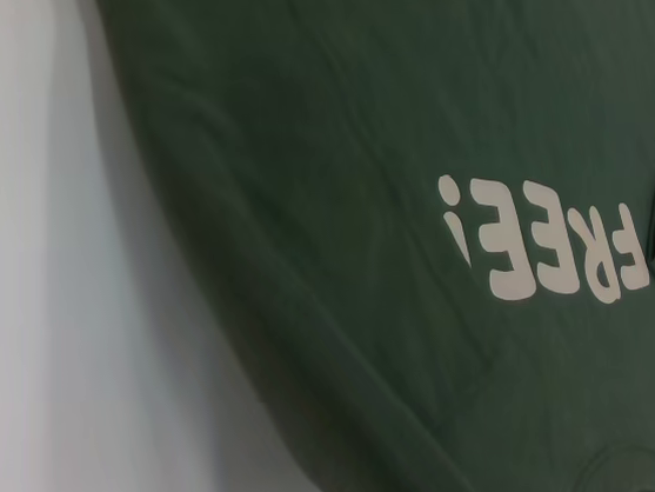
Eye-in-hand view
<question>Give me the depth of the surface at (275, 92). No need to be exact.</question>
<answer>24 cm or so.</answer>
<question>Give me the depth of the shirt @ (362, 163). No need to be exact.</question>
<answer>26 cm or so.</answer>
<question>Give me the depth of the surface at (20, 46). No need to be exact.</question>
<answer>19 cm or so.</answer>
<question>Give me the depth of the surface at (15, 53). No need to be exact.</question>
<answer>19 cm or so.</answer>
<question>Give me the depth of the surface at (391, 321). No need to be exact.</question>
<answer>25 cm or so.</answer>
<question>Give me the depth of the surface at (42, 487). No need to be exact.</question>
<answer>16 cm or so.</answer>
